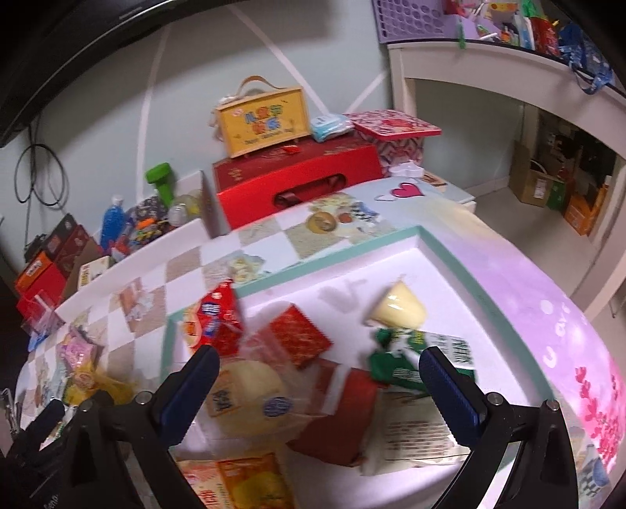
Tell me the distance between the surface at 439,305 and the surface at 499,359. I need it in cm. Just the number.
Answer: 7.7
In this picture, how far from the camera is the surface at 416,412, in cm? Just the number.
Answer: 13.0
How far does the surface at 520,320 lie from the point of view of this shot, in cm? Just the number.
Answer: 17.0
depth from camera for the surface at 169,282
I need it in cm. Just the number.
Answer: 29.2
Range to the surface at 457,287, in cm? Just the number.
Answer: 20.2
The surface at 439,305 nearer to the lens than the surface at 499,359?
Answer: Nope.
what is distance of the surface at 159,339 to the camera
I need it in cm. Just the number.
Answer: 23.8
